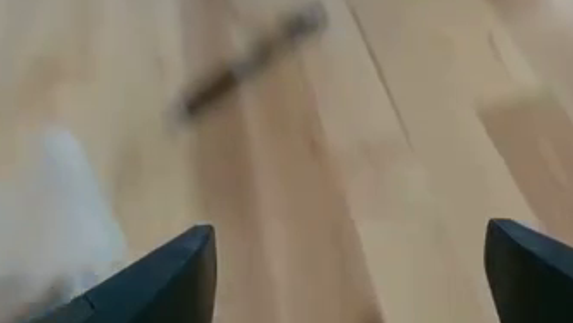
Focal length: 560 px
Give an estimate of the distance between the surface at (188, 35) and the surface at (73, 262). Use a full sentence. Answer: The distance from the surface at (188, 35) to the surface at (73, 262) is 19.9 centimeters.
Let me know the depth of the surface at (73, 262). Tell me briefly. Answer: The depth at the surface at (73, 262) is 30.6 centimeters.
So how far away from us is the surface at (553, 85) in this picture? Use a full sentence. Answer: The range from the camera to the surface at (553, 85) is 32.9 centimeters.
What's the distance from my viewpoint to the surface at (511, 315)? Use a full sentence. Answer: The estimated depth of the surface at (511, 315) from the camera is 9.4 centimeters.
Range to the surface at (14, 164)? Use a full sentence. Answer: Along the camera's viewing axis, the surface at (14, 164) is 36.8 centimeters out.
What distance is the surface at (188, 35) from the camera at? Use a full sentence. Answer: In this image, the depth of the surface at (188, 35) is roughly 42.7 centimeters.
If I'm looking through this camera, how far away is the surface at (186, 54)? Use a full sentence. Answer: From the lens, the surface at (186, 54) is about 41.3 centimeters away.
